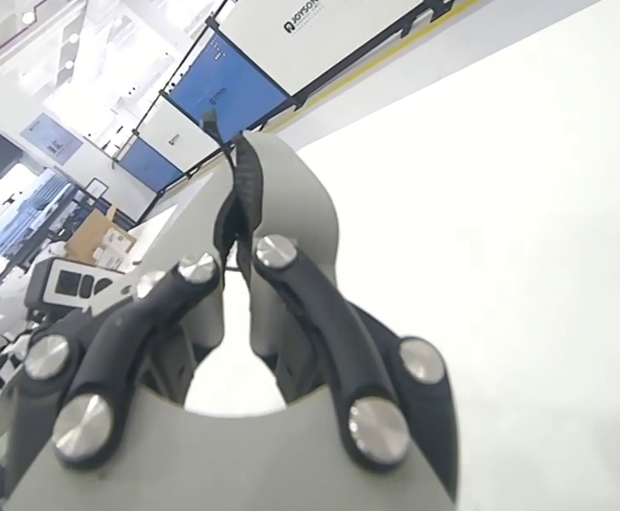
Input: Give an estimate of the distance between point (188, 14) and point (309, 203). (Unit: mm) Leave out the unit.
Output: 6066
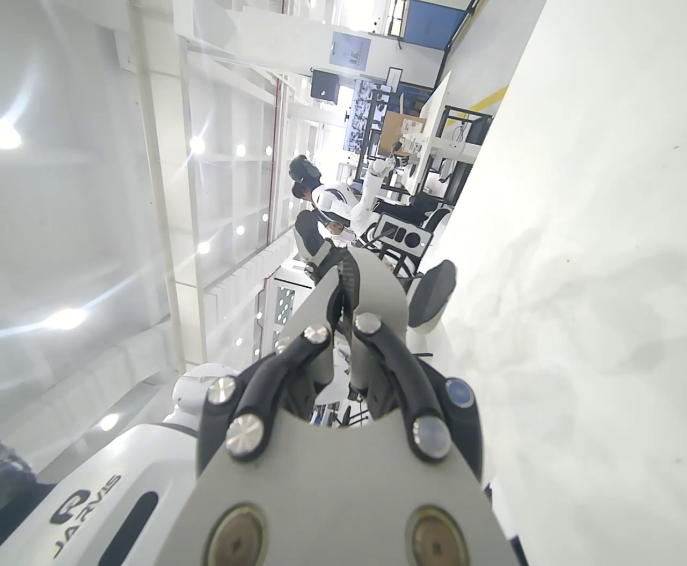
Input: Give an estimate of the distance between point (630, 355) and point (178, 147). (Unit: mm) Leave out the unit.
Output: 3806
